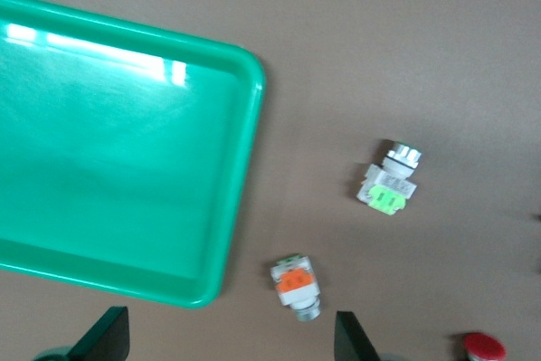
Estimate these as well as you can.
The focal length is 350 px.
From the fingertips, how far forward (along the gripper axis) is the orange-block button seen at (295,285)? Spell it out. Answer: Seven inches.
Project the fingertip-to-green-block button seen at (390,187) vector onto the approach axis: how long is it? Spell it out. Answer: Six inches.
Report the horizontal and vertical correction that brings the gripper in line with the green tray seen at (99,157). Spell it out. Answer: Left: five inches / up: three inches.
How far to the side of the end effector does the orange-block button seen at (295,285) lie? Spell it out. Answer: Right: two inches.
